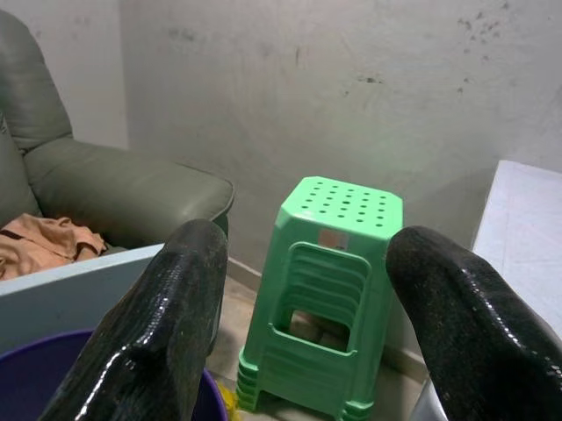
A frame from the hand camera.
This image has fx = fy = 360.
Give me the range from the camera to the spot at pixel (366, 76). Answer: ~89.4 centimetres.
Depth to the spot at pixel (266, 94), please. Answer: ~105.8 centimetres.
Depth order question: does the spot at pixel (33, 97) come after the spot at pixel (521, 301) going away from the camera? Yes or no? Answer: Yes.
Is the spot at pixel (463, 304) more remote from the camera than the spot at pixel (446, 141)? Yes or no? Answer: No.
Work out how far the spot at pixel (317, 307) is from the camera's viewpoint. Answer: ~80.3 centimetres.
